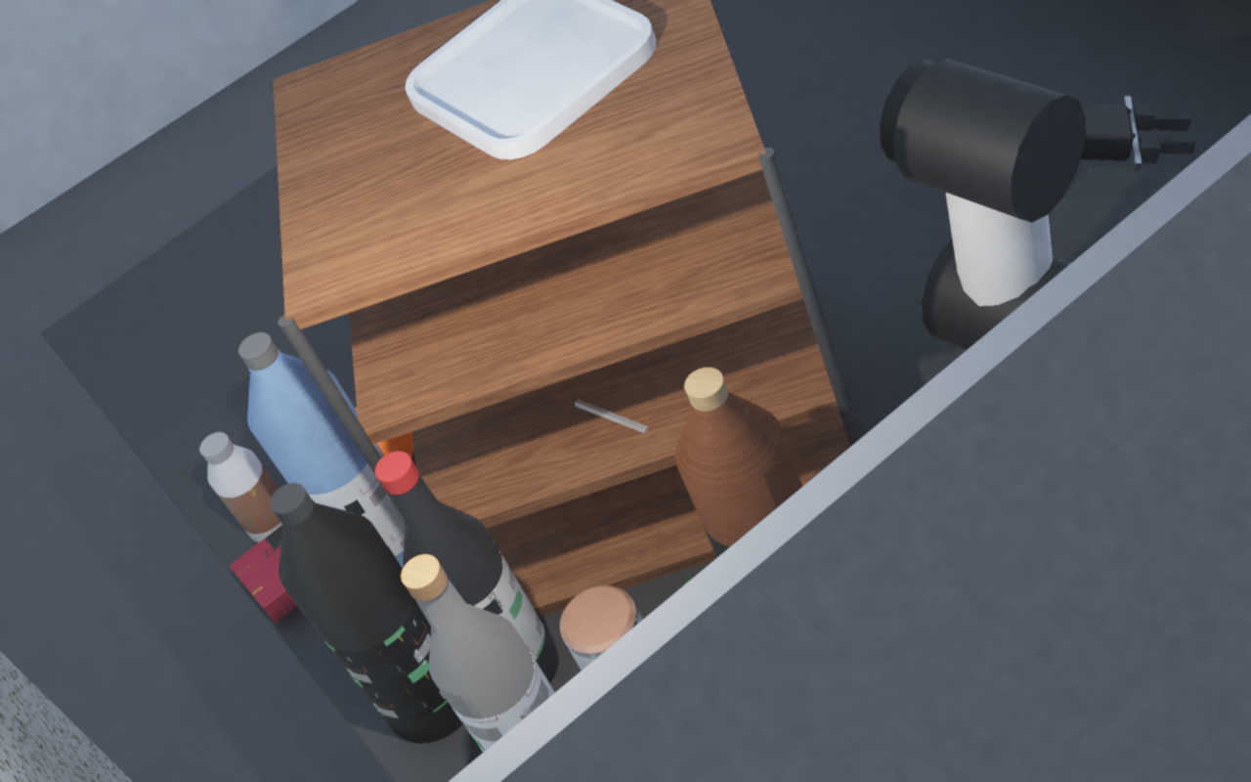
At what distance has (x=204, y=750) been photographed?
266.2 cm

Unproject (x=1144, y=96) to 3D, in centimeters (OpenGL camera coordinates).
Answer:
(54.3, 30.8, -185.0)

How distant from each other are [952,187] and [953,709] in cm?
47.1

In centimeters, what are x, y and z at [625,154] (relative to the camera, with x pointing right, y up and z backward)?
(0.0, 17.9, -134.0)

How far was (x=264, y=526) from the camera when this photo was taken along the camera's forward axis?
1.785 m

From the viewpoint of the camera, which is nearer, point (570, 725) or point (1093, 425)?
point (570, 725)

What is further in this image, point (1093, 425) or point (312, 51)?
point (312, 51)

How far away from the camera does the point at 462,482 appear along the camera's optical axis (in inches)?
61.51

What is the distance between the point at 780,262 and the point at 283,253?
39.3 cm

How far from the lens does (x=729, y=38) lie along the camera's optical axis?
6.949 ft

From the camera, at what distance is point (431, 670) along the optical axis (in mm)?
1390

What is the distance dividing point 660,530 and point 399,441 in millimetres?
296

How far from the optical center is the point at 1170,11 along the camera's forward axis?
1.923 meters

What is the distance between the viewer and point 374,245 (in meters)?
1.357

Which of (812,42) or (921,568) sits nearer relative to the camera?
(921,568)

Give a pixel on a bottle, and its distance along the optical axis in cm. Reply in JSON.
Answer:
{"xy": [362, 611], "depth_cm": 143.9}

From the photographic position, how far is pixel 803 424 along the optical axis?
5.507 feet

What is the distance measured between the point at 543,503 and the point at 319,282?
30.3cm
